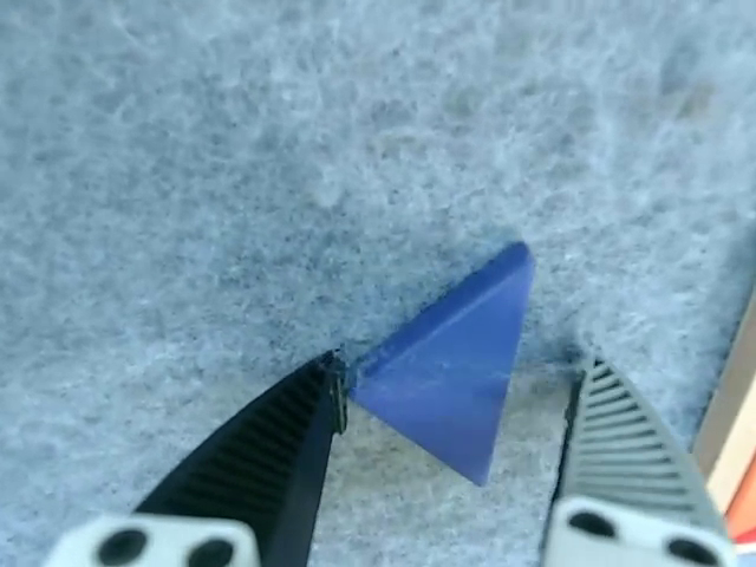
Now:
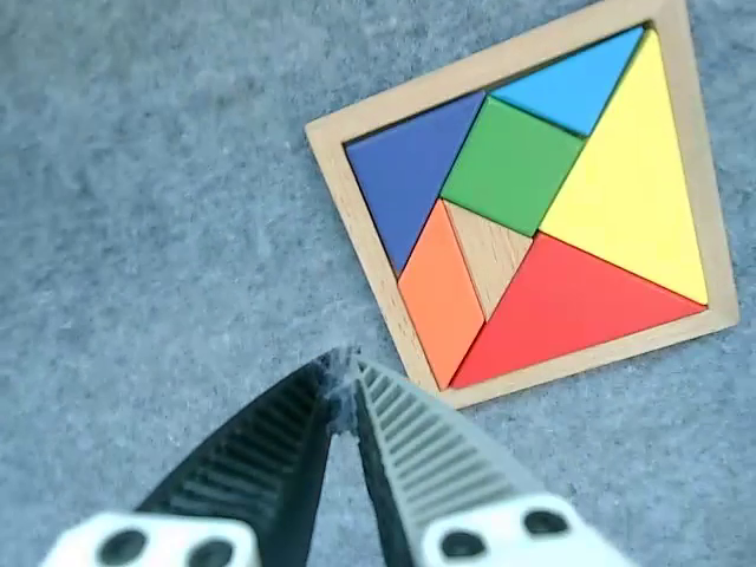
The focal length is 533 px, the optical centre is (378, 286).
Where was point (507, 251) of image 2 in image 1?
out of view
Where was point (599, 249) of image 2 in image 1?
out of view
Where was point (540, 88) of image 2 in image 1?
out of view
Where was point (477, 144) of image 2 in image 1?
out of view
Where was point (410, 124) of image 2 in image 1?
out of view
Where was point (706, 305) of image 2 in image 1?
out of view
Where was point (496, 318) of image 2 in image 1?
out of view
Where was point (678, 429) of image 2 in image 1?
out of view
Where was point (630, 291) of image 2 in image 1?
out of view
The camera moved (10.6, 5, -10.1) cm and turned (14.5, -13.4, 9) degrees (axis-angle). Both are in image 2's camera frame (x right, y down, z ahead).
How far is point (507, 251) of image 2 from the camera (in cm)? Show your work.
Same point in image 1: out of view, so can't triangulate
Depth: about 18.3 cm
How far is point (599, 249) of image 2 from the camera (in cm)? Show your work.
Same point in image 1: out of view, so can't triangulate
Depth: about 18.1 cm
